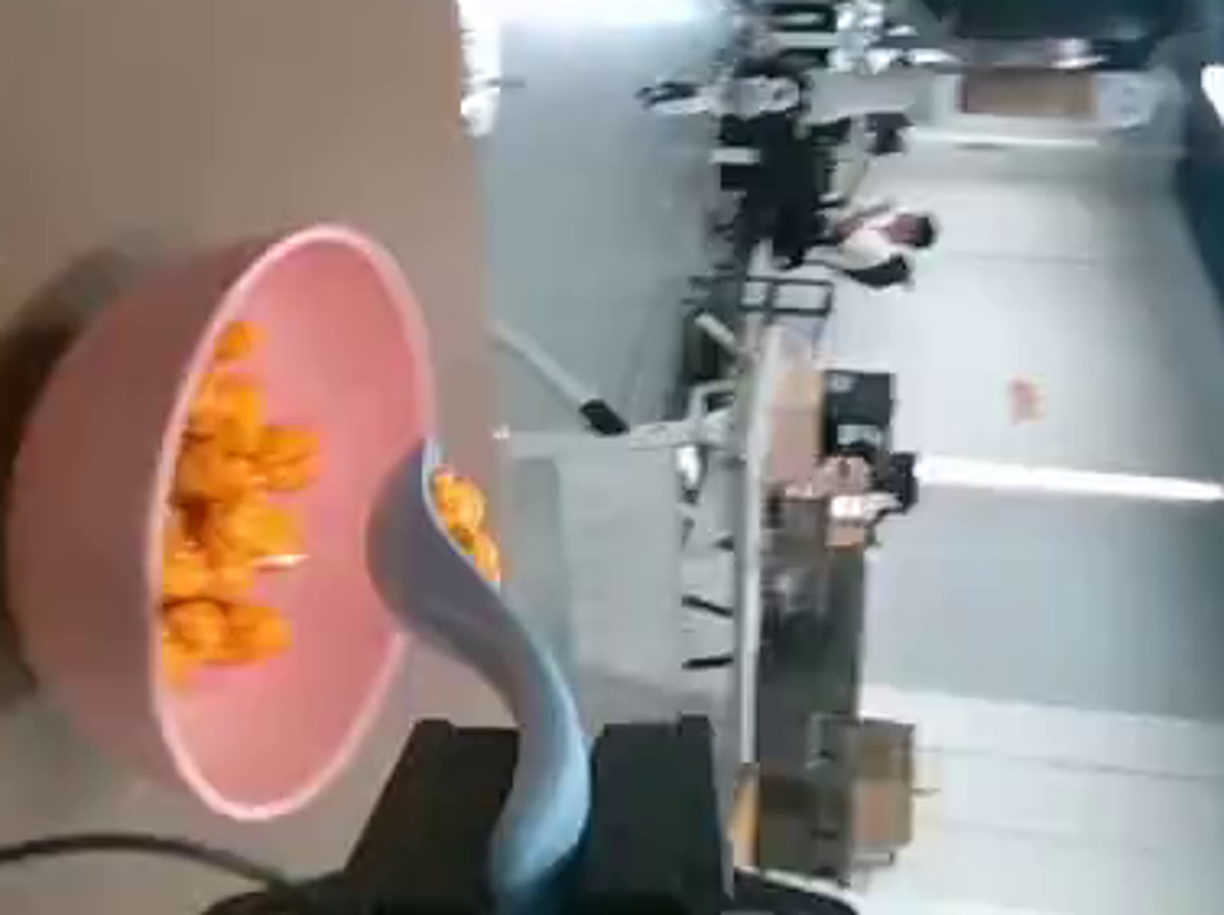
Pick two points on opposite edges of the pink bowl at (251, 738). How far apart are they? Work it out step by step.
Real size ≈ 10.8 cm
Edge pixels: (175, 781), (251, 245)
Size in the image = √((251 - 175)² + (781 - 245)²) = 541 px
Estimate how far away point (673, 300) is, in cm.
629.1
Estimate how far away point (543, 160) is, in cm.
394.9
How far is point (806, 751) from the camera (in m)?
2.773
